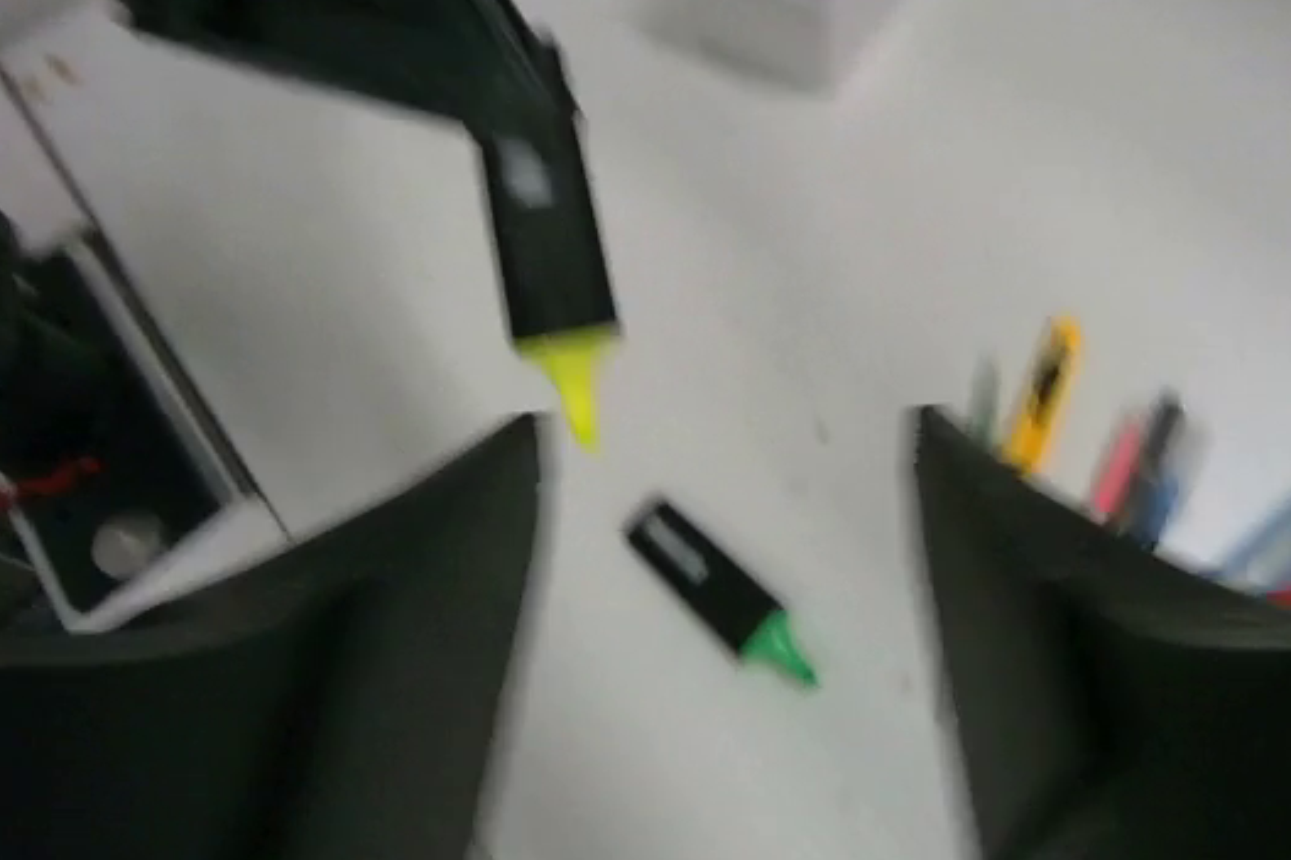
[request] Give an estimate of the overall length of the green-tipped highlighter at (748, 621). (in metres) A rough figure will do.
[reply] Estimated 0.10 metres.
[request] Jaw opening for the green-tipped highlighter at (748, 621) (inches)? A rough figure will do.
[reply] Just about 1 inch.
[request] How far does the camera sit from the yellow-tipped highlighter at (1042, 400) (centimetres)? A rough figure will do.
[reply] 42 centimetres.
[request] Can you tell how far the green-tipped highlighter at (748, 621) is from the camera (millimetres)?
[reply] 380 millimetres.
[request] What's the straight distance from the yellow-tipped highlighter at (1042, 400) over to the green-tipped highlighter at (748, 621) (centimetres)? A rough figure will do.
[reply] Close to 16 centimetres.
